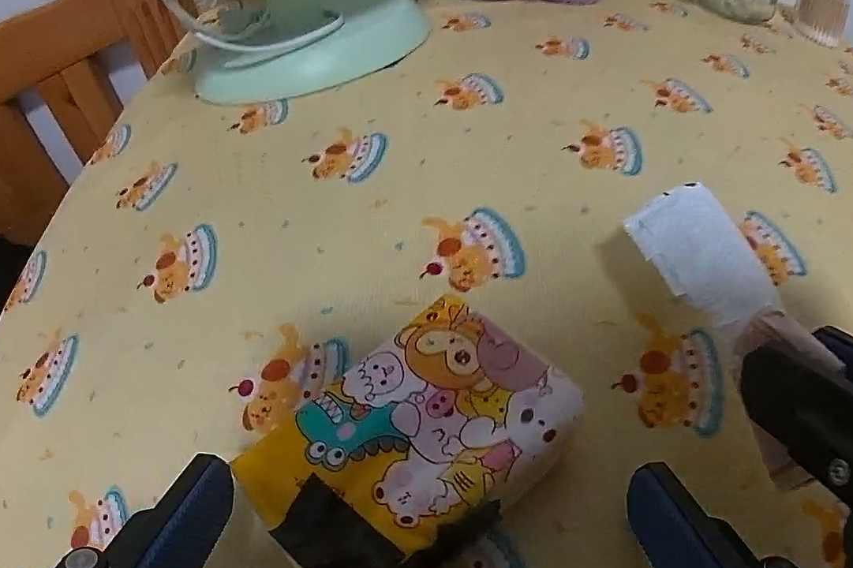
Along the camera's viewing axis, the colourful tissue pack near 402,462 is 10.4 centimetres out.
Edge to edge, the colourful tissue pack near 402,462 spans 5.1 centimetres.
